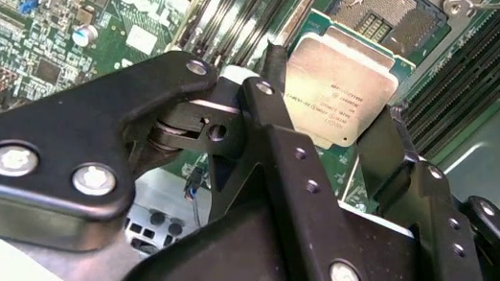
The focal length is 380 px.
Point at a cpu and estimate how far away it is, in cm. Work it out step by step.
Pixel: (342, 86)
Opposite edges: (288, 61), (379, 112)
Apparent size = sqrt((379 - 288)**2 + (112 - 61)**2) = 104 px
Physical size ~ 4.1 cm
Depth = focal length * physical size / apparent size = 380 * 4.1 / 104 = 15.0 cm
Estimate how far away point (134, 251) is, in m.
0.063
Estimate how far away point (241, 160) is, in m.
0.095
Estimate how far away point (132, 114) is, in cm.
7.7
